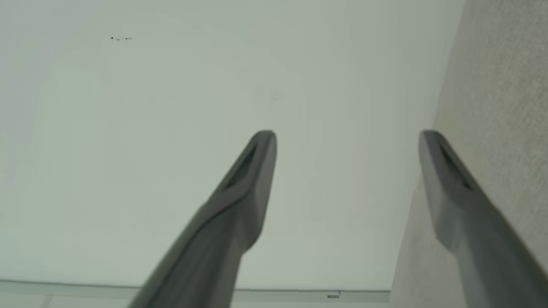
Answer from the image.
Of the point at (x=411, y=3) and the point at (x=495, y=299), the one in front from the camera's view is the point at (x=495, y=299).
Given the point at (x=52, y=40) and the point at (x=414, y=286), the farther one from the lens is the point at (x=52, y=40).
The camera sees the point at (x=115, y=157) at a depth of 33 in.
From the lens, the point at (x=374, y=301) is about 41 in away.
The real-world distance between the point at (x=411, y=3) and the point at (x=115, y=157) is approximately 27 in.
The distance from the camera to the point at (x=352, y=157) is 29 in.
